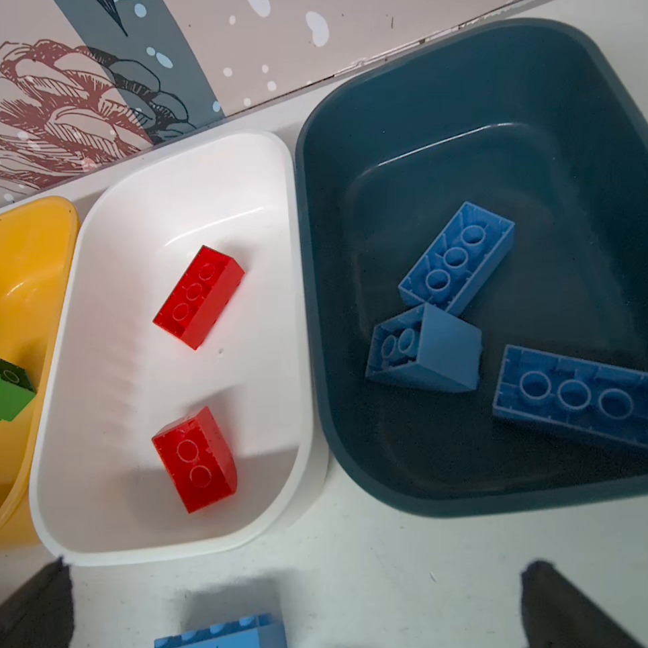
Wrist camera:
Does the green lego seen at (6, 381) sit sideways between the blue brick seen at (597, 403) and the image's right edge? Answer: No
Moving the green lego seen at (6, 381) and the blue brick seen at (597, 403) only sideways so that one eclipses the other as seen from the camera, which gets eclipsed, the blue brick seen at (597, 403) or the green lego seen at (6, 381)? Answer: The green lego
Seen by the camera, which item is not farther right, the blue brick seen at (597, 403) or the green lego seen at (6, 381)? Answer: The green lego
